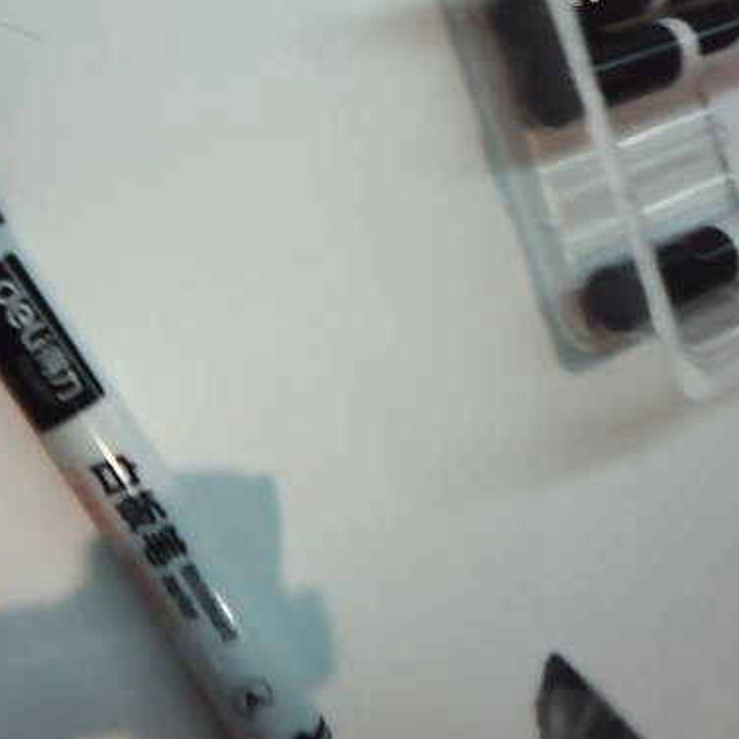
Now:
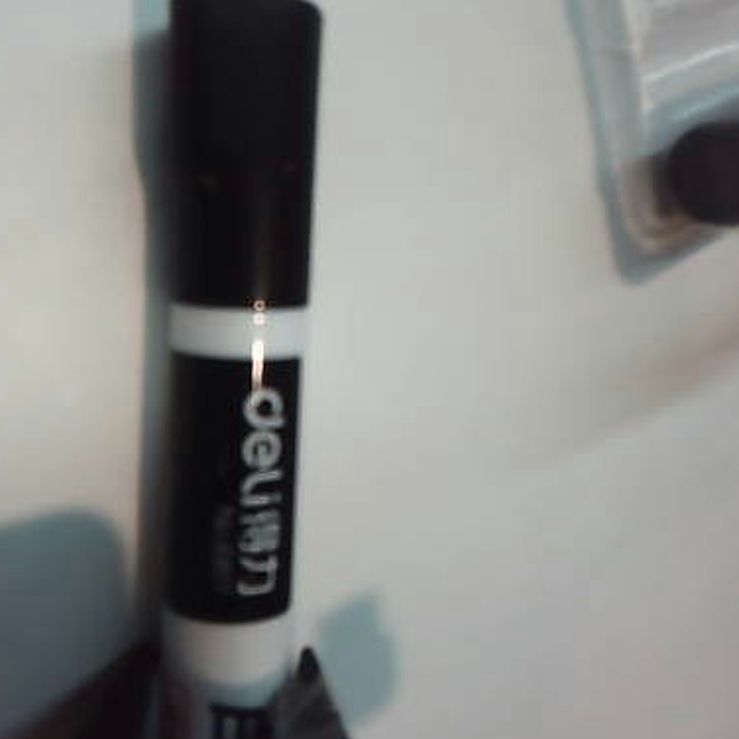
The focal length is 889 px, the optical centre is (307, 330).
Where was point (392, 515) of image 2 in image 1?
[405, 522]
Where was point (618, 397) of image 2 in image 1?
[571, 453]
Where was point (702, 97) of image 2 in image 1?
[611, 250]
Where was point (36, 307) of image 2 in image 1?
[186, 379]
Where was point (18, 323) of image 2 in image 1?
[177, 387]
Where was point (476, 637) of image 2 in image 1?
[474, 618]
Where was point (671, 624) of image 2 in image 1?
[638, 631]
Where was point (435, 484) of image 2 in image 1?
[435, 503]
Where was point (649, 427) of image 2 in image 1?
[599, 476]
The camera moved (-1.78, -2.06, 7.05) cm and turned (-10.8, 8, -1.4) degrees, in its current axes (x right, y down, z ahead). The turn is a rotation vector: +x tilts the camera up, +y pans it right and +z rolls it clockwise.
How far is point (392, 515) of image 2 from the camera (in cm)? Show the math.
Same point in image 1: (405, 522)
Lens distortion: small
With the camera's turn undone = (405, 522) rotated by (10.8, -8, 1.4) degrees = (277, 351)
Parallax in y = 351 − 515 = -164 px
Pixels from centre = 351 − 330 = 21 px
Depth = (focal length × move down − pixels from centre × move ahead) ÷ parallax = (889 × (-2.06) − 21 × 7.05) ÷ (-164) = (-1831.34 − 148.05) ÷ (-164) = -1979.39 ÷ (-164) = 12.1 cm
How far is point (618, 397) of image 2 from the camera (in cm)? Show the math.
Same point in image 1: (571, 453)
Lens distortion: small
With the camera's turn undone = (571, 453) rotated by (10.8, -8, 1.4) degrees = (438, 288)
Parallax in x = 438 − 618 = -180 px
Pixels from centre = 438 − 307 = 131 px
Depth = (focal length × move right − pixels from centre × move ahead) ÷ parallax = (889 × (-1.78) − 131 × 7.05) ÷ (-180) = (-1582.42 − 923.55) ÷ (-180) = -2505.97 ÷ (-180) = 13.9 cm
